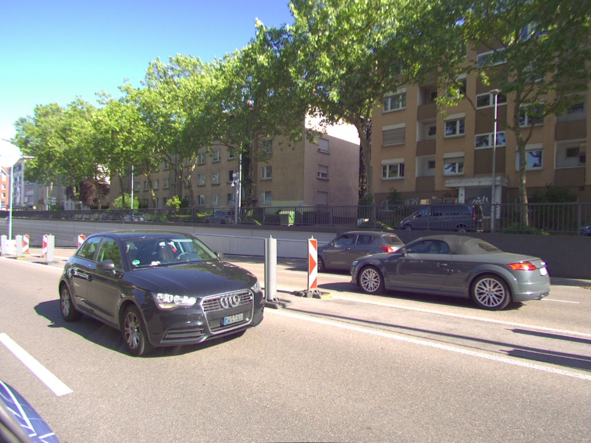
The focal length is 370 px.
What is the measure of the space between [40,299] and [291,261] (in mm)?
11226

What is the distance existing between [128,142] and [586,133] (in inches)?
1591

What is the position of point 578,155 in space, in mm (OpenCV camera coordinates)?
(17427, -3931, 22007)

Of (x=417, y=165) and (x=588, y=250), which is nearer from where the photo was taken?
(x=588, y=250)

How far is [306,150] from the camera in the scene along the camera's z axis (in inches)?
1457

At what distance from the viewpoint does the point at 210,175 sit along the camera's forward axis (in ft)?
157

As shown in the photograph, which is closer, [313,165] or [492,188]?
[492,188]

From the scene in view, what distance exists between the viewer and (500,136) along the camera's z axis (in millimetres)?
26189

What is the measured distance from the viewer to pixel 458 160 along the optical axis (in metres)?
26.3

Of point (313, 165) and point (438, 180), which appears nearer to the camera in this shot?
point (438, 180)

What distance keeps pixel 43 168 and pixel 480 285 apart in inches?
2541

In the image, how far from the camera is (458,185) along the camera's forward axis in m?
24.3

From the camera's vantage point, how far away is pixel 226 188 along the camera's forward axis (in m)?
45.6

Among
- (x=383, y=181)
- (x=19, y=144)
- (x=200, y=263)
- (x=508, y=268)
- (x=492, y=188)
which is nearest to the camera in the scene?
(x=200, y=263)

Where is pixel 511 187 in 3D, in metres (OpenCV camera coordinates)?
(14.29, -2.18, 23.85)

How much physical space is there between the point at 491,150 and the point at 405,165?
640 cm

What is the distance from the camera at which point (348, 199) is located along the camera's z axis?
42450 mm

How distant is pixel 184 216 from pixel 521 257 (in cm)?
4618

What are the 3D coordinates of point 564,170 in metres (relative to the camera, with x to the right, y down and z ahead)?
(16.42, -3.00, 21.82)

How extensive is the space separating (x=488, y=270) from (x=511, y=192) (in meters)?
20.6

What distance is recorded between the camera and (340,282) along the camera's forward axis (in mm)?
10652

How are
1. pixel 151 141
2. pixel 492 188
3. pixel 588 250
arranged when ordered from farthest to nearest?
pixel 151 141 > pixel 492 188 > pixel 588 250

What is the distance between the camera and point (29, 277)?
12035 mm
